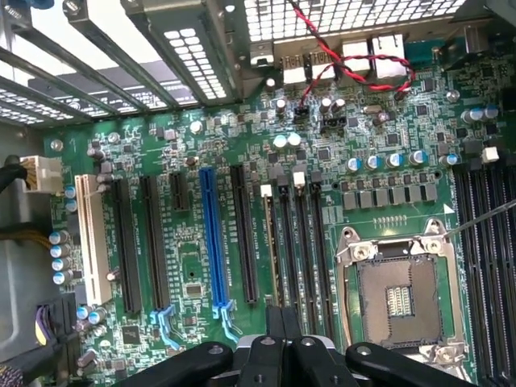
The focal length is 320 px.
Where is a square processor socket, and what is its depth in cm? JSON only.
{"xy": [398, 285], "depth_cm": 20.6}
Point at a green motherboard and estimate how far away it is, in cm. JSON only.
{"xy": [234, 140], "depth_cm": 21.6}
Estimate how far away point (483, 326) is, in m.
0.20
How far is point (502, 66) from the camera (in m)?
0.21
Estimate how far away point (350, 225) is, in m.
0.21
